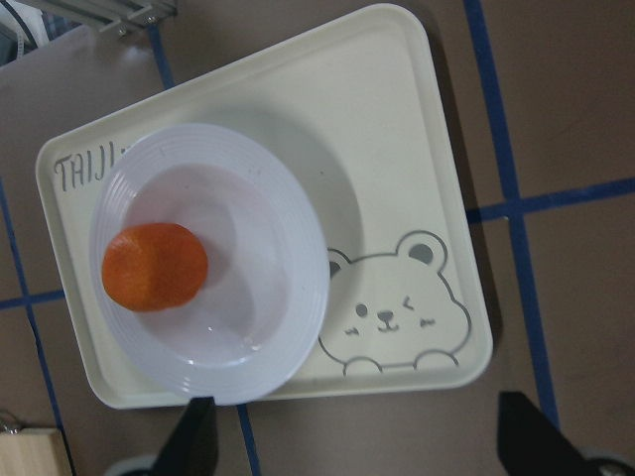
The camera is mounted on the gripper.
Comparing the spot at pixel column 104, row 312 with the spot at pixel column 451, row 164, the object at greater depth is the spot at pixel column 104, row 312.
The photo places the spot at pixel column 199, row 202 at a depth of 15.2 in.
The depth of the spot at pixel column 484, row 124 is 11.6 in.
